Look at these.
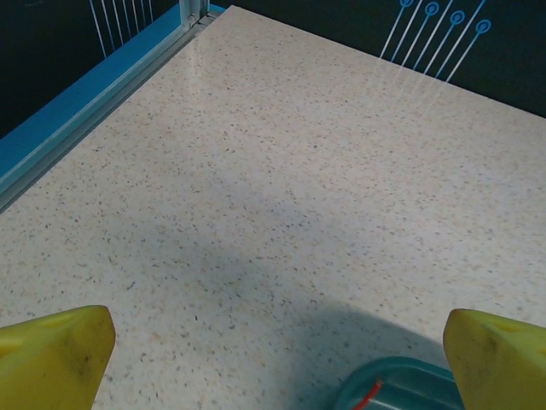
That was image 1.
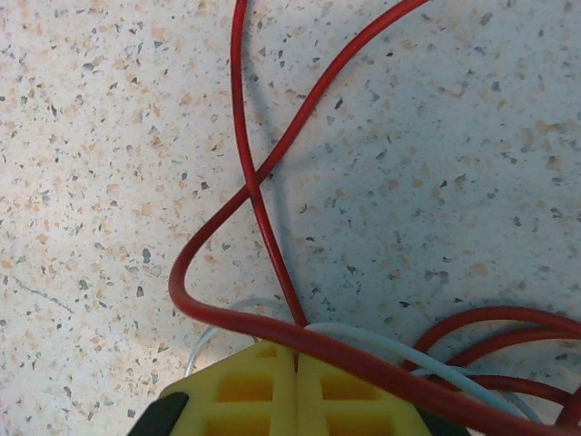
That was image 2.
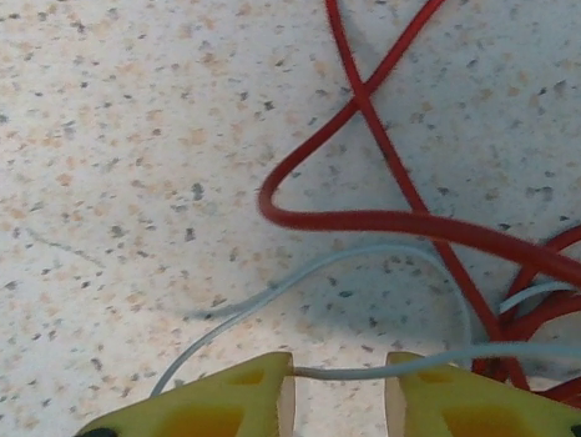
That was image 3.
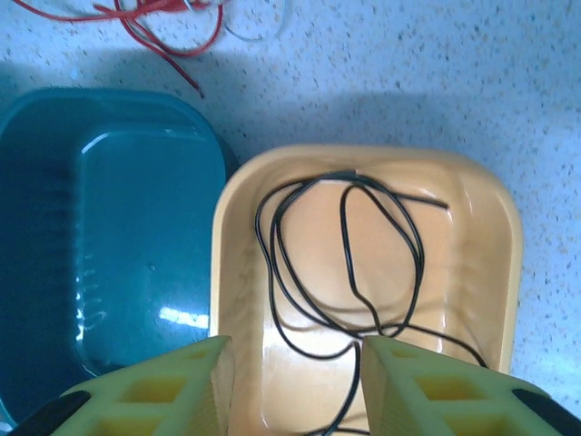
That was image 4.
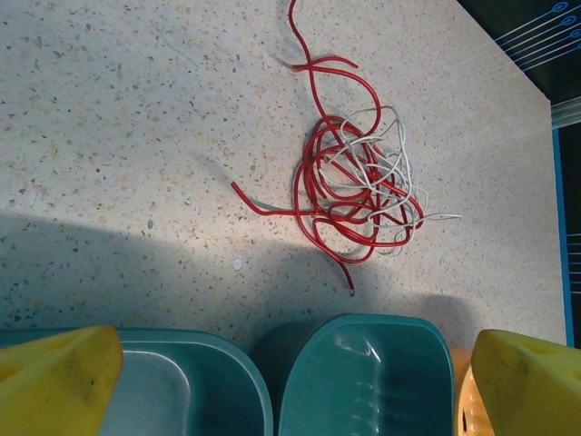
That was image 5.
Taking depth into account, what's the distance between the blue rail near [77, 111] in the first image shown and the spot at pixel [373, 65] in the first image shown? roughly 16.4 inches
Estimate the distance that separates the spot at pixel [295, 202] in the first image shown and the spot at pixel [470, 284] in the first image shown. They're about 7.3 inches apart.
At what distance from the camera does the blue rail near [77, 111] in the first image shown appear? I'd say 15.3 inches.
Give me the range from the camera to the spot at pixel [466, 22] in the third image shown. About 4.4 inches from the camera.
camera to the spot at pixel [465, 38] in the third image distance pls Approximately 4.4 inches.
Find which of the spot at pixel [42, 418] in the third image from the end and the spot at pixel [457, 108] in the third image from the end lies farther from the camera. It would be the spot at pixel [42, 418] in the third image from the end.
